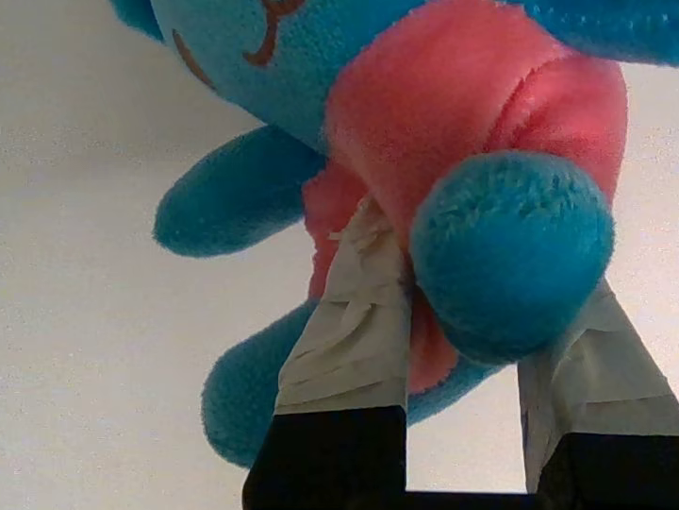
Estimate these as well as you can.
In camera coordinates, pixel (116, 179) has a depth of 11.1 inches.
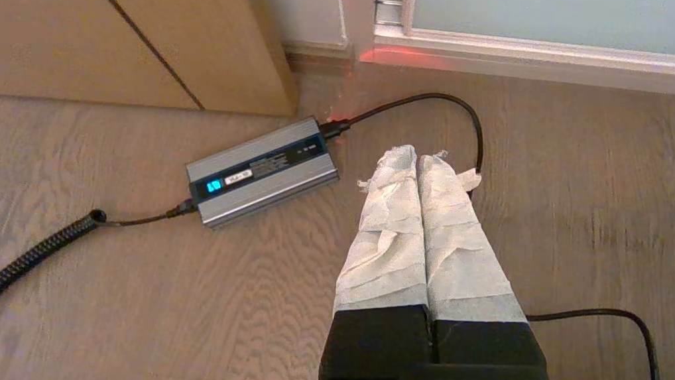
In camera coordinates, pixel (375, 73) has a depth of 32.0 inches.
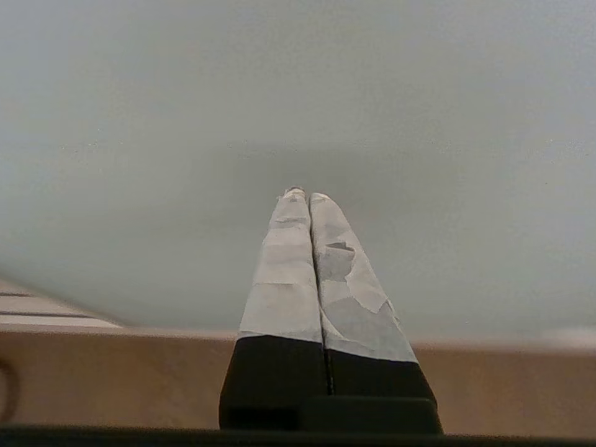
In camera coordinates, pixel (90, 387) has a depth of 34.2 inches.
